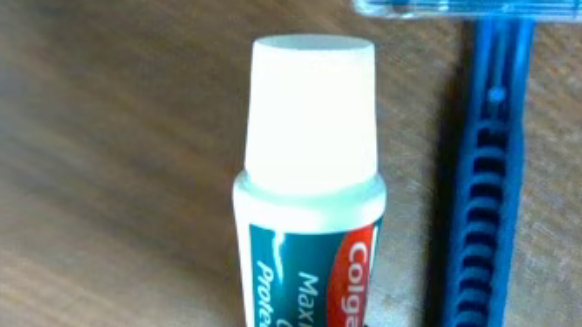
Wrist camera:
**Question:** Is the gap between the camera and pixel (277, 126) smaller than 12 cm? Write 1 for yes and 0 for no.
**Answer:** 1

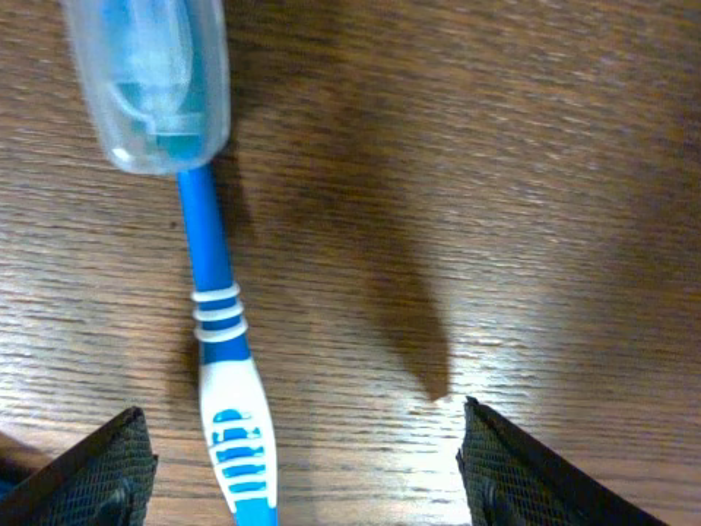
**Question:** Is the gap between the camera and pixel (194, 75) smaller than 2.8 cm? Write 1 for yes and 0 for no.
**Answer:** 0

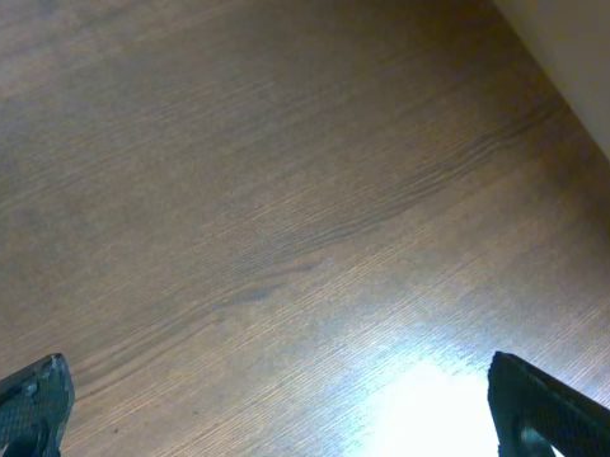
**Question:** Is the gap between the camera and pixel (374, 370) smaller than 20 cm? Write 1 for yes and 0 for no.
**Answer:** 0

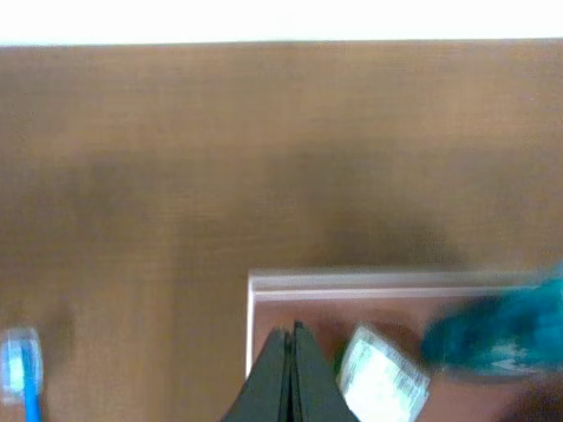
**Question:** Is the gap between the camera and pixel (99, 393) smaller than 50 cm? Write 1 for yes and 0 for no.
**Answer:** 1

